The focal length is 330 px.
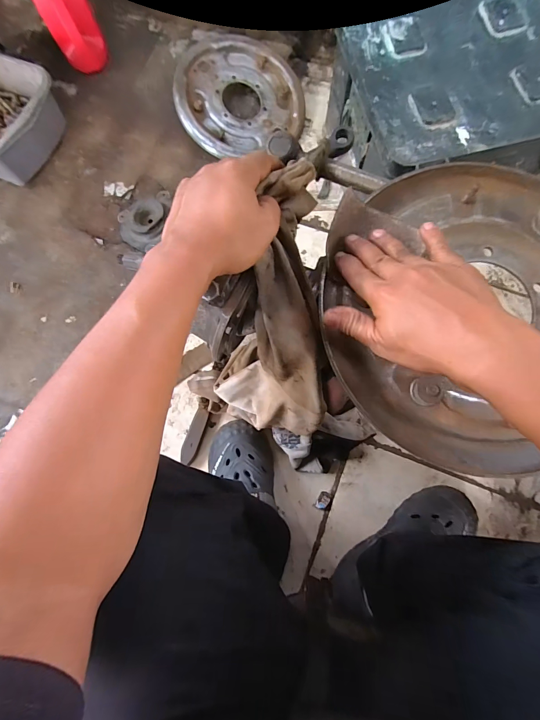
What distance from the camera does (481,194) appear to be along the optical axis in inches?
13.03

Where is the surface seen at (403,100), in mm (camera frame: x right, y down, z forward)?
(219, -425, 543)

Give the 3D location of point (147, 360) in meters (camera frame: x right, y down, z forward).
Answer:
(-0.076, 0.000, 0.207)

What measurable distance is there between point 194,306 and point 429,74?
633 mm

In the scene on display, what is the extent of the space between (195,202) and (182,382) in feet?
1.526

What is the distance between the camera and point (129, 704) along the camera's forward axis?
199mm

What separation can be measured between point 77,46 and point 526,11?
2.922 ft

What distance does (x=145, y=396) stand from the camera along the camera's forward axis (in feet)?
0.669

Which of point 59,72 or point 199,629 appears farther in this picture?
point 59,72

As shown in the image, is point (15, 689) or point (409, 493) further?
point (409, 493)

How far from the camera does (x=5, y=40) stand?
0.801m

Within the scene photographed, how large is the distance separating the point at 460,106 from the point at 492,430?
0.546 metres

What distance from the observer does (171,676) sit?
0.716ft

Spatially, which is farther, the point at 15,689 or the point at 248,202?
the point at 248,202

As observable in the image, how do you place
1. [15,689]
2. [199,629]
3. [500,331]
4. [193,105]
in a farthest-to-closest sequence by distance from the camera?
[193,105] > [199,629] > [500,331] > [15,689]

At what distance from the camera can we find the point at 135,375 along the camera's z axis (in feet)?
0.662

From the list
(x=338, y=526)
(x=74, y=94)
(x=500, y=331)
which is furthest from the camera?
(x=74, y=94)

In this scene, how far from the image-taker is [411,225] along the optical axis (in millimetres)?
320

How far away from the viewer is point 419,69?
0.555 meters

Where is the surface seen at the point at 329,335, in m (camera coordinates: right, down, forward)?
(0.057, -0.024, 0.316)

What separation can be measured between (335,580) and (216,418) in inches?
13.90

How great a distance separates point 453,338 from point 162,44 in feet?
3.390

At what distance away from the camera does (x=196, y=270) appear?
0.235m
